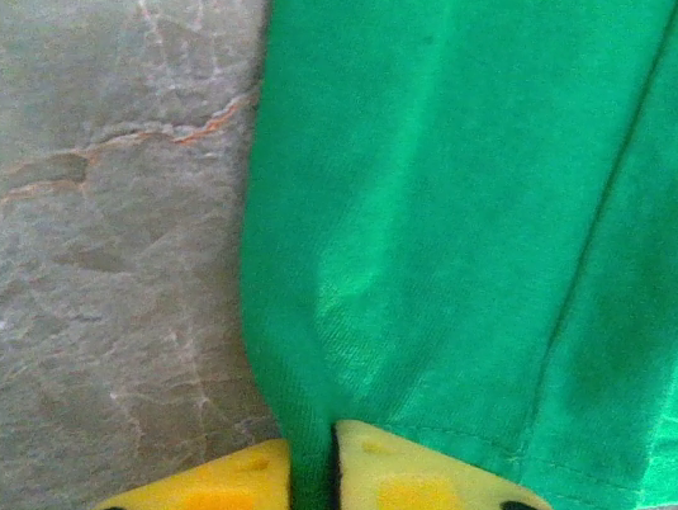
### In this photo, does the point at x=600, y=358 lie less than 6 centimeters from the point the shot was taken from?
no

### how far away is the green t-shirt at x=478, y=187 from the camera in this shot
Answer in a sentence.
Measured from the camera, the green t-shirt at x=478, y=187 is 9.8 centimeters away.

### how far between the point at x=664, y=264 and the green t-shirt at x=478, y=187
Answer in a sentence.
The actual distance between the point at x=664, y=264 and the green t-shirt at x=478, y=187 is close to 5.1 centimeters.

